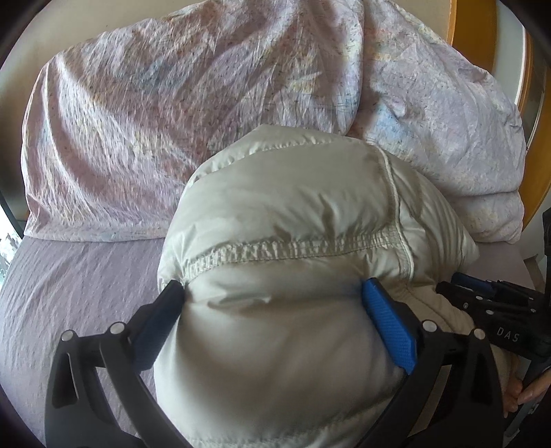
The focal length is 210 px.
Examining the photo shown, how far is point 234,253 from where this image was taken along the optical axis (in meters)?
0.096

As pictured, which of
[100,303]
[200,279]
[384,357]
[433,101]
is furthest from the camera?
[433,101]

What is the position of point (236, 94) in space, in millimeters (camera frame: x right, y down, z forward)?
(-37, -125, 174)

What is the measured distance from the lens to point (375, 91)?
19.7 cm

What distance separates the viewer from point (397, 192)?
11.3cm

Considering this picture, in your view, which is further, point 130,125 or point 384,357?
point 130,125

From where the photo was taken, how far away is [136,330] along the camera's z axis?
6.1cm

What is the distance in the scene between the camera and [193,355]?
7.5 centimetres

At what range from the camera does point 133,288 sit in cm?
17.6

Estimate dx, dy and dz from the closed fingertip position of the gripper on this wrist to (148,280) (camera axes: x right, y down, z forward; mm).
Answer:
(-130, 23, 56)

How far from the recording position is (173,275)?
0.110m

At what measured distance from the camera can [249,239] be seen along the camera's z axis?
0.318ft

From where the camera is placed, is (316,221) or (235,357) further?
(316,221)

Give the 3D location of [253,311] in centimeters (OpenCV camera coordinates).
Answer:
(-0.9, 3.8, 8.7)

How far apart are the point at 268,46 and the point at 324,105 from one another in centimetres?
8.7

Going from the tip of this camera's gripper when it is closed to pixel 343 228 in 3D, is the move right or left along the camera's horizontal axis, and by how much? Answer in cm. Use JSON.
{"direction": "right", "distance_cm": 3.5}

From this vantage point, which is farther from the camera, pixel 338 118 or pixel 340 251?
pixel 338 118

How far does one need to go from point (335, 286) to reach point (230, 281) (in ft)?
0.168

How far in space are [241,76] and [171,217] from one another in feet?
0.553

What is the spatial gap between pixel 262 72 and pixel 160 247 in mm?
217

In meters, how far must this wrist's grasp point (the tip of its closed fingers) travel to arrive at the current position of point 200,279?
0.050

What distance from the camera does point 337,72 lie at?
7.30 inches

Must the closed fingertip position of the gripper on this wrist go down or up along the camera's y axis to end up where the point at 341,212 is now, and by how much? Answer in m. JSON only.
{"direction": "up", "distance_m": 0.041}

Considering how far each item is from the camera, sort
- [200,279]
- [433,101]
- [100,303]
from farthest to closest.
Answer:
[433,101]
[100,303]
[200,279]

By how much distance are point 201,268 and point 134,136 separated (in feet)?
0.534

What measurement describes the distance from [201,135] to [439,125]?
294 mm

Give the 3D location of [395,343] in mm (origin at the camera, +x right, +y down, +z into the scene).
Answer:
(51, 50, 68)
